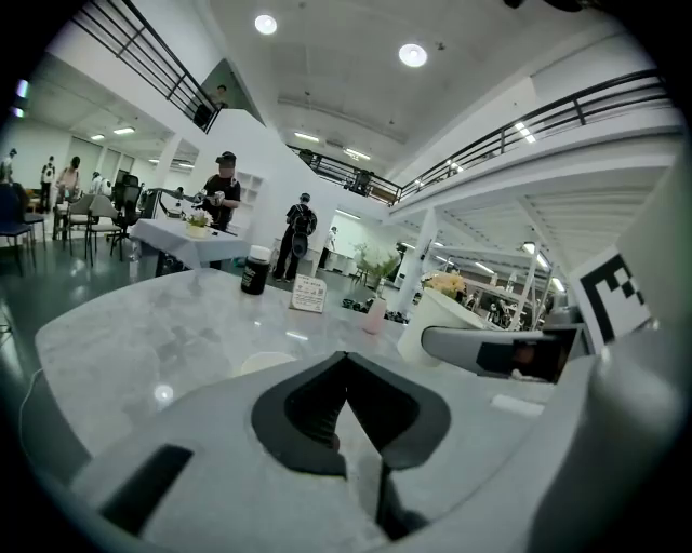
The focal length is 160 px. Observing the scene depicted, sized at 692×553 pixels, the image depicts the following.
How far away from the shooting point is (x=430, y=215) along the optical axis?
117.76 inches

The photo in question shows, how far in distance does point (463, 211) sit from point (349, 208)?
3217mm

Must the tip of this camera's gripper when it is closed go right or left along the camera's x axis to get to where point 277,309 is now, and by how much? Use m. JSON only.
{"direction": "left", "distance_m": 0.225}

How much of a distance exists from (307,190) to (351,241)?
2527 millimetres

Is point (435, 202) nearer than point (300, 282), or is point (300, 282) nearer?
point (300, 282)

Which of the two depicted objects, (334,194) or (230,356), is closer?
(230,356)

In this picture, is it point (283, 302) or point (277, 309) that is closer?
point (277, 309)

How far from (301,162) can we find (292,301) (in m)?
3.91

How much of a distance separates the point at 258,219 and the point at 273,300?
3394 millimetres

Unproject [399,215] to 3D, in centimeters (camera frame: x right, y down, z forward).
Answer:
(155.8, -167.9, 456.2)

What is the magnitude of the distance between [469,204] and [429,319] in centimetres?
316.5

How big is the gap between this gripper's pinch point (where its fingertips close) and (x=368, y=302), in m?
3.14

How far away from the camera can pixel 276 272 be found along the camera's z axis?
121.70 inches

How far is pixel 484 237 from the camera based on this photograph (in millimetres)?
3661

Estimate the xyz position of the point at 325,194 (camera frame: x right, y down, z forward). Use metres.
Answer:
(-0.480, -1.812, 3.606)

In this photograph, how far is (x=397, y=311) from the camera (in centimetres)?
314.8

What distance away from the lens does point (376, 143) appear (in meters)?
5.30

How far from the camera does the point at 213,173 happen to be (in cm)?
279.0

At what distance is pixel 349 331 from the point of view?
517mm

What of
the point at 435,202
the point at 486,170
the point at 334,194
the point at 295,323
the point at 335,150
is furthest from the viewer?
the point at 335,150

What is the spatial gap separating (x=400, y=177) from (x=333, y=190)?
11.604 ft

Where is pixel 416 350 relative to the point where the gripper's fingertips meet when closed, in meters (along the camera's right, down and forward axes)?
(0.063, 0.026, 0.040)

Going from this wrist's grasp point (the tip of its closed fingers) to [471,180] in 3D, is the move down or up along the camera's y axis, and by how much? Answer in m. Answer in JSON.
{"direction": "up", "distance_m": 1.462}

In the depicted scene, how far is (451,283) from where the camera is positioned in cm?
52.9

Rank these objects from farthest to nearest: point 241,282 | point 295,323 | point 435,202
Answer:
point 435,202
point 241,282
point 295,323

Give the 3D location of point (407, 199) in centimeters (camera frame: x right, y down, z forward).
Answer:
(163.0, -197.4, 406.0)

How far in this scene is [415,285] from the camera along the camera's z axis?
3025 mm
